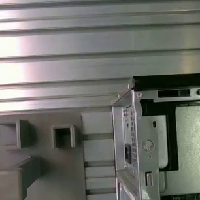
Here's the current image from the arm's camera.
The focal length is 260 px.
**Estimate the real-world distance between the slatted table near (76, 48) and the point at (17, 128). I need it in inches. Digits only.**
5.8

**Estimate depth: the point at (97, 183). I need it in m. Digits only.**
0.366

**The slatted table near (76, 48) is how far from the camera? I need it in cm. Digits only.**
38.7

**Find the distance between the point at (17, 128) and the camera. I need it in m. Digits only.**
0.326

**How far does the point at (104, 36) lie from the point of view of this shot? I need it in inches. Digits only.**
15.4

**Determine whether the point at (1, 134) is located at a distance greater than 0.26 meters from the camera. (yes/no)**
Yes

